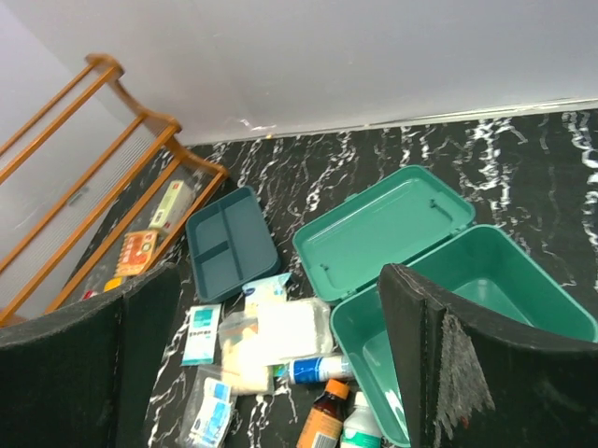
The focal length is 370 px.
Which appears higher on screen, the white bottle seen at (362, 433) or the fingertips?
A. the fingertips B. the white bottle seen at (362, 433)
A

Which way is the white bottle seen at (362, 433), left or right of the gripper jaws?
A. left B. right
B

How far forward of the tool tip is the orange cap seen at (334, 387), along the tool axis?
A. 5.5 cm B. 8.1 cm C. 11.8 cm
A

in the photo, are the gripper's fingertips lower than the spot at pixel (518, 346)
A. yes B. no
B

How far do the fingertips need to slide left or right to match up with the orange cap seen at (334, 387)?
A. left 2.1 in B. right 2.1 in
B

